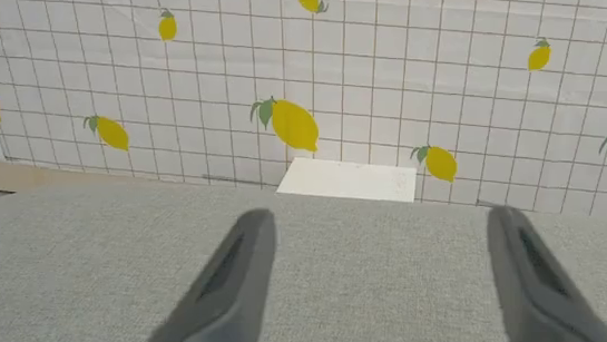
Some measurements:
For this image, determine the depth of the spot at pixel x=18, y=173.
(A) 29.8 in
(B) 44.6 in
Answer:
B
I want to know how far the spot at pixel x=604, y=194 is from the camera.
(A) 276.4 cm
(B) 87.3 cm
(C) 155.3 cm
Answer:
B
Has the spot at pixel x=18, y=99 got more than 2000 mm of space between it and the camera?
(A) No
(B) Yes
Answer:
A
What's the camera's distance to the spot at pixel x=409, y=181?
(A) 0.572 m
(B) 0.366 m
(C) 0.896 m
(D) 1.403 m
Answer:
C
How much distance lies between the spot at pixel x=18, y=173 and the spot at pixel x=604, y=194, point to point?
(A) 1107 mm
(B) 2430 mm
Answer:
A
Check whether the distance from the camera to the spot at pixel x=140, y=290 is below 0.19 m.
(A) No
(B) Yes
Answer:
A
